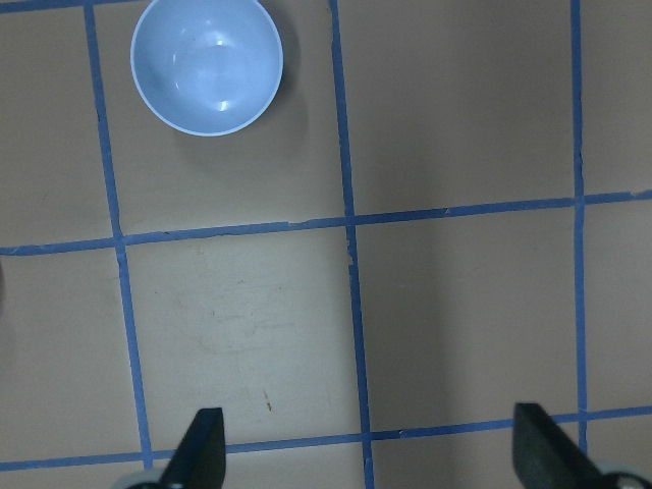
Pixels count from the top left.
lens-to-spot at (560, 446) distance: 11.8 centimeters
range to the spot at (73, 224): 48.9 centimeters
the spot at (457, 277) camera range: 50.2 centimeters
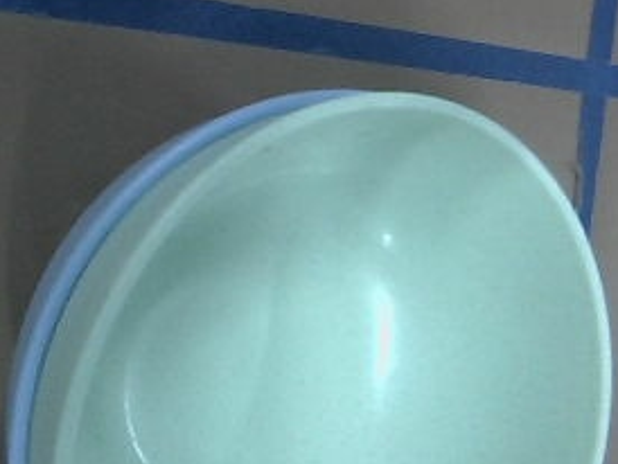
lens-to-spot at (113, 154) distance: 24.6 centimeters
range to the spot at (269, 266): 26.2 centimeters
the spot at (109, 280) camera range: 18.6 centimeters
